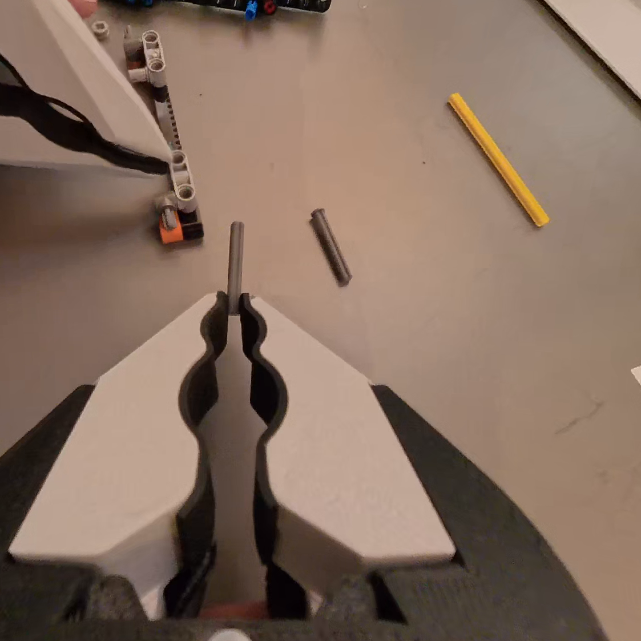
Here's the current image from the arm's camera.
The estimated distance from the surface at (412, 431) to the surface at (291, 5) is 9 inches.
The camera depth at the surface at (291, 5) is 9 inches.
distance from the surface at (258, 270) to the surface at (409, 450) is roughly 4 inches
Of the pair the surface at (258, 270) and the surface at (409, 450), the one farther out is the surface at (258, 270).
As far as I can tell, the surface at (208, 236) is 7 inches from the camera.
